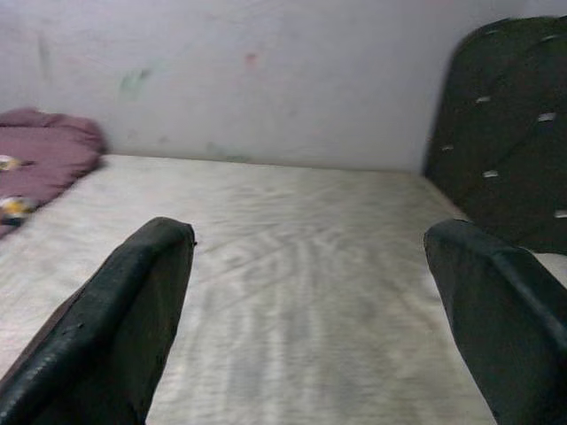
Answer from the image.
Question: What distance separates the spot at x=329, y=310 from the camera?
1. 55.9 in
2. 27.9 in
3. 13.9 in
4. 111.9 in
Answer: 2.

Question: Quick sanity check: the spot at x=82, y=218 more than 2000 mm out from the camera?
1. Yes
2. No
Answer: 2.

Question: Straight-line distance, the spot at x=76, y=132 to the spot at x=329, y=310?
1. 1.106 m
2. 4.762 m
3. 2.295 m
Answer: 1.

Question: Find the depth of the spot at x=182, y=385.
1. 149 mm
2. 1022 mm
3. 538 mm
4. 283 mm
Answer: 3.

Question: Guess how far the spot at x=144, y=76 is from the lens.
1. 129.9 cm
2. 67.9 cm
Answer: 1.

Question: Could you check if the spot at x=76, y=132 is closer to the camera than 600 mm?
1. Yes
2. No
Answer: 2.

